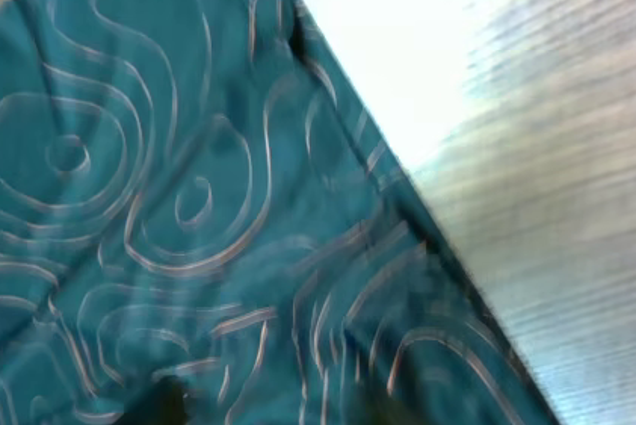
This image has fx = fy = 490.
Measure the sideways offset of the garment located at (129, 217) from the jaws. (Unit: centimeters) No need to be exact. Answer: 7 cm to the left.
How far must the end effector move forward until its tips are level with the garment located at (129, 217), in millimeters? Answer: 160 mm.
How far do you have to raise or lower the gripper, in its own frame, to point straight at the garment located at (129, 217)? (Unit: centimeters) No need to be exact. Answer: 3 cm down.
